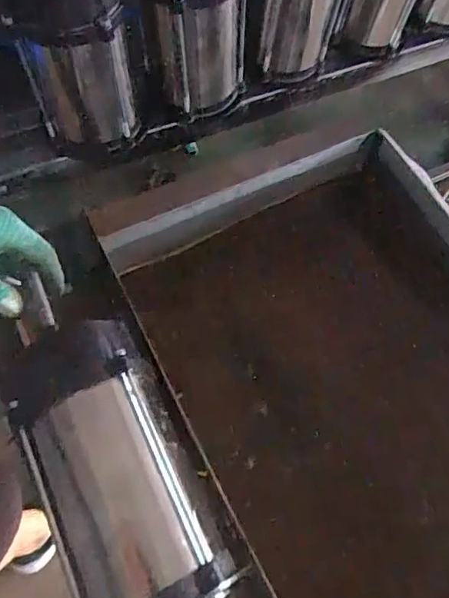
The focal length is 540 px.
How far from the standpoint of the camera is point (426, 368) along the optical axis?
724 millimetres

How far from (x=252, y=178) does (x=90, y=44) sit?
10.53 inches

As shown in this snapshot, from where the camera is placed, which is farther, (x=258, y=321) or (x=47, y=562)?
(x=47, y=562)

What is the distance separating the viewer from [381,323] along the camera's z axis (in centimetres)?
75.2

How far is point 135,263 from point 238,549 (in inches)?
14.46

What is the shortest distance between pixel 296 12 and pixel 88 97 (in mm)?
292

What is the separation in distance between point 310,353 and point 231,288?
0.15 m

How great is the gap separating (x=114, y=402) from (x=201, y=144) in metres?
0.43

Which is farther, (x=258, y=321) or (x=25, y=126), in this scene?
(x=258, y=321)

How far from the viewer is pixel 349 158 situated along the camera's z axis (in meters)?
0.77

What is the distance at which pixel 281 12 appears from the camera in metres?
0.66

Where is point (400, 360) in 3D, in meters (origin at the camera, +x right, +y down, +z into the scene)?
(0.244, 0.083, 0.740)

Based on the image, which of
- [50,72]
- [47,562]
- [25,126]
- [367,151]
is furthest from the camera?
[47,562]

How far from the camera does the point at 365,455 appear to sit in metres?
0.74

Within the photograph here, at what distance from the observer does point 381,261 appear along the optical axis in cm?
74.7

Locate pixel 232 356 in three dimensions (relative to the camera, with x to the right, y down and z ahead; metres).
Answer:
(0.014, 0.080, 0.793)

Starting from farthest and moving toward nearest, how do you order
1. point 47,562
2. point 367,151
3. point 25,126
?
point 47,562 → point 367,151 → point 25,126

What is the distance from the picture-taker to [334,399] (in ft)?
2.50

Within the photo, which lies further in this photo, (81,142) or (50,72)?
(81,142)

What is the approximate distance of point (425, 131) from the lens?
5.660 ft

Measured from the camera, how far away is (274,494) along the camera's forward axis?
0.76 meters

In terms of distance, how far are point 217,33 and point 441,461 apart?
0.61 m

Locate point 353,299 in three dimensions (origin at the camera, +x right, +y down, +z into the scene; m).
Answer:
(0.185, 0.000, 0.765)
